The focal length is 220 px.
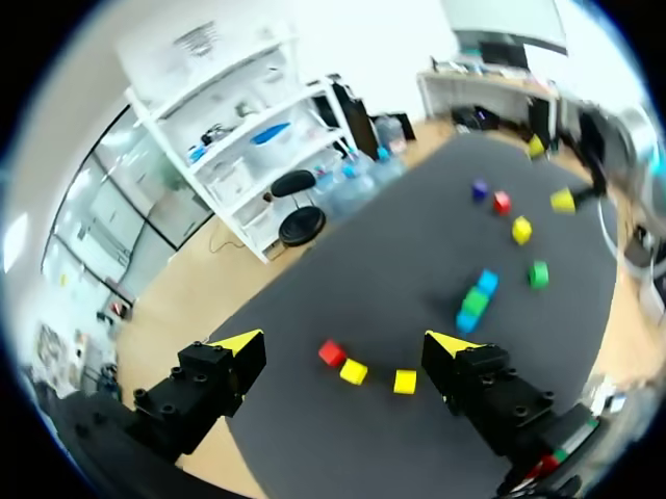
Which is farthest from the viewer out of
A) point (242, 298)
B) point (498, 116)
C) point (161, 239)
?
point (161, 239)

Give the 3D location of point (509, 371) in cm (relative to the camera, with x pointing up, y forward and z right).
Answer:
(-4.3, 5.4, 6.1)

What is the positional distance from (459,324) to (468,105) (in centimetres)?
309.5

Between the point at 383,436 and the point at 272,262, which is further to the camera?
the point at 272,262

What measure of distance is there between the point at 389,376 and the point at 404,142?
218.3cm

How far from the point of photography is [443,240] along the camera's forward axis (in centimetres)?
43.4

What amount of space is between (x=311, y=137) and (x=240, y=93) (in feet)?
2.428

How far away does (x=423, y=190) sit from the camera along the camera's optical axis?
0.548 metres

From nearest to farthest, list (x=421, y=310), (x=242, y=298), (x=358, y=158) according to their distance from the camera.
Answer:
(x=421, y=310), (x=358, y=158), (x=242, y=298)

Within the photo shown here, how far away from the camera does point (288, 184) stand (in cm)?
125.5

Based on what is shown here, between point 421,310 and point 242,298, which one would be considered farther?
point 242,298

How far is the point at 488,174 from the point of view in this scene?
50.2 cm

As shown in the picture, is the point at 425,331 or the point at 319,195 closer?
the point at 425,331

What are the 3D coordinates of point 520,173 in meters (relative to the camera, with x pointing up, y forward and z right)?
(0.243, 0.460, 0.532)

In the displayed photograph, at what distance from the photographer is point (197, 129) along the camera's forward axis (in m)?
1.222

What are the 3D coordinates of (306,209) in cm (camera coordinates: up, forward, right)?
(28.0, 134.6, -22.9)

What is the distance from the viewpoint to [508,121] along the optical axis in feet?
6.168

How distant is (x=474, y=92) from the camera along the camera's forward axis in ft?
6.371

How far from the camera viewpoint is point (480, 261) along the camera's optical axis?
0.373 metres

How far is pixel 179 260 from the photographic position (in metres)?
2.424

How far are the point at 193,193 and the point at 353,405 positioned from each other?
3287 millimetres

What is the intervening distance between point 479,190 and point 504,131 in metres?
2.569

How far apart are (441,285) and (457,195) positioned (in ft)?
0.858
